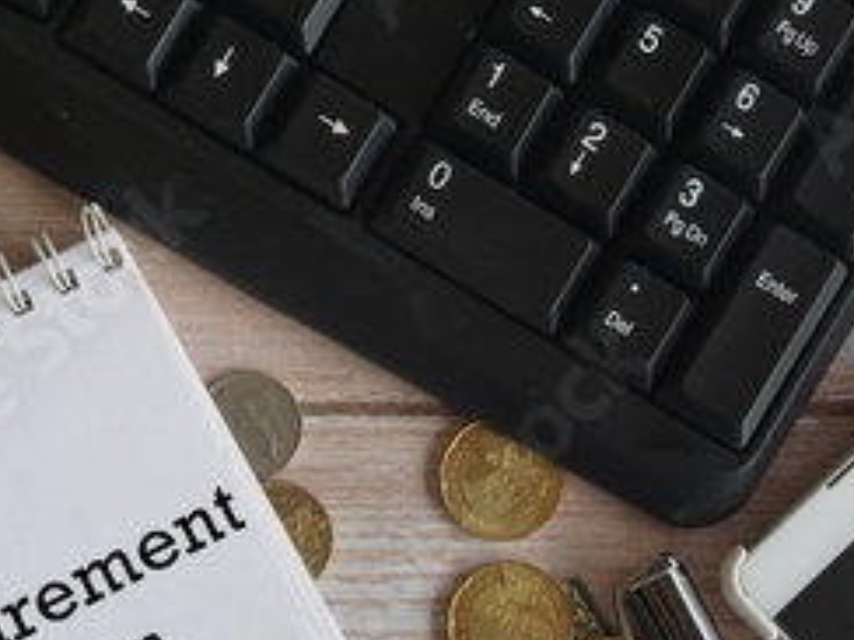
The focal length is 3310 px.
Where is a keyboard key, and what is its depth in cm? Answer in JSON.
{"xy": [488, 236], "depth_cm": 53.7}
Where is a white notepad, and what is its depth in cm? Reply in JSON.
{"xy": [68, 624], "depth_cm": 54.2}
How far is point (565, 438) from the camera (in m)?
0.548
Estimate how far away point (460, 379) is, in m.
0.547
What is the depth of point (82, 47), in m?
0.535
